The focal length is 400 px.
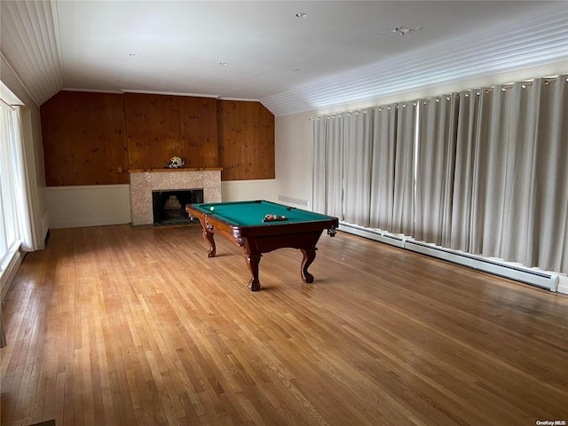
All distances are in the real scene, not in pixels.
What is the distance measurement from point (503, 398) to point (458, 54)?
3.94 m

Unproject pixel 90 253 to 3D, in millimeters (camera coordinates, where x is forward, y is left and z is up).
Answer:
(6156, 3006, -629)

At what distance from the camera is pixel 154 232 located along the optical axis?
7828mm

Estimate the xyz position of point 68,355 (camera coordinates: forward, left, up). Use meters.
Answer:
(2.98, 1.62, -1.07)

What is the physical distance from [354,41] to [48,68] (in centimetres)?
404

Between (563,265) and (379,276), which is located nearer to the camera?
(563,265)

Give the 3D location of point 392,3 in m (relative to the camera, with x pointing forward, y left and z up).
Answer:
(3.49, -0.96, 1.85)

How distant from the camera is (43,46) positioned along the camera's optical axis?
13.8ft

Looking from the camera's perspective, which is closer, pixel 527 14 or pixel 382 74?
pixel 527 14

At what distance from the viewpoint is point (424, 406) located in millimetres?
2375

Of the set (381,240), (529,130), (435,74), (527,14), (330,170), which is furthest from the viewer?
(330,170)

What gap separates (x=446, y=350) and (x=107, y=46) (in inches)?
193

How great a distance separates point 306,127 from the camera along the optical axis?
904 centimetres

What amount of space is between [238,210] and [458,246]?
10.1ft

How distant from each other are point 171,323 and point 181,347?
50 cm

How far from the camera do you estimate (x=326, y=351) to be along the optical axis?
3.06m

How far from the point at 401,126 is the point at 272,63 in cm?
224

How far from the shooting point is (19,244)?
580 cm

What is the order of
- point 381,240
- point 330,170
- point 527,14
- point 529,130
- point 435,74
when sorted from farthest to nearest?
point 330,170 > point 381,240 > point 435,74 > point 529,130 > point 527,14

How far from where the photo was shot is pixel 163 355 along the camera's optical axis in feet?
9.78

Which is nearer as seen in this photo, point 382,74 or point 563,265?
point 563,265

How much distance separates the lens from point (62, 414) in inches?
90.4

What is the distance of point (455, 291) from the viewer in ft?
14.4
